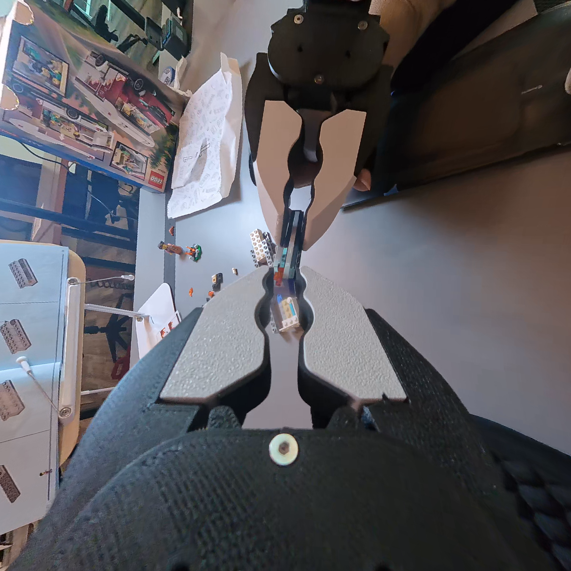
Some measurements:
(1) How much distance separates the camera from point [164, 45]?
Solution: 63.4 cm.
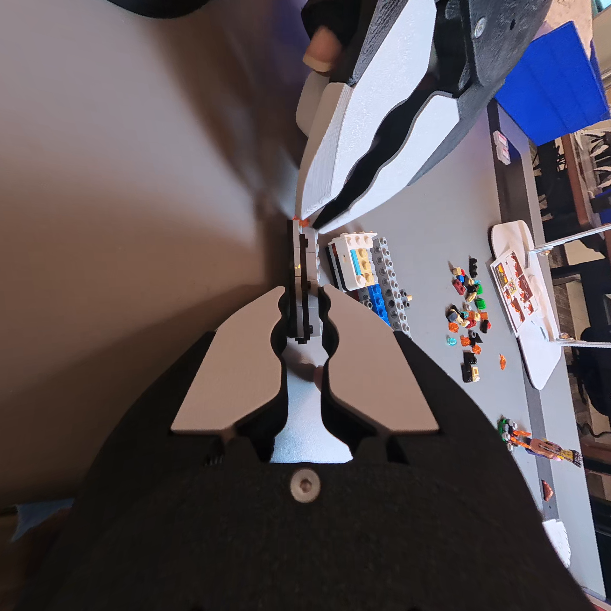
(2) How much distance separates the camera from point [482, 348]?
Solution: 27.5 cm.
